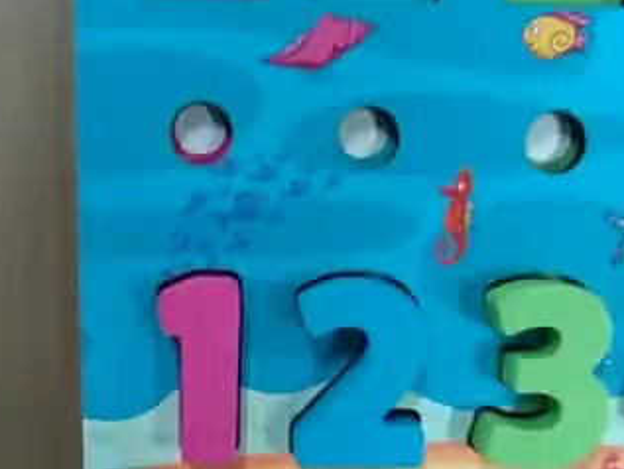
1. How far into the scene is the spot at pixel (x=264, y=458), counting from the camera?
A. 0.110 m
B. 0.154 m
B. 0.154 m
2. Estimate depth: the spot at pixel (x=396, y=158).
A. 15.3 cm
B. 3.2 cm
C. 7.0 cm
A. 15.3 cm
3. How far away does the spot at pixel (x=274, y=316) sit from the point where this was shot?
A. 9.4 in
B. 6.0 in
B. 6.0 in
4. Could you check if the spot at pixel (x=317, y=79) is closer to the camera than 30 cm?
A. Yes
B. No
A. Yes
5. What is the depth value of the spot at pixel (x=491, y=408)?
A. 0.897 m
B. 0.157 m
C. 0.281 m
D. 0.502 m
B. 0.157 m
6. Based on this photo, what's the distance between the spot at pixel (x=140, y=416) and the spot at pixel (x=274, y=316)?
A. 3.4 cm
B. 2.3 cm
A. 3.4 cm
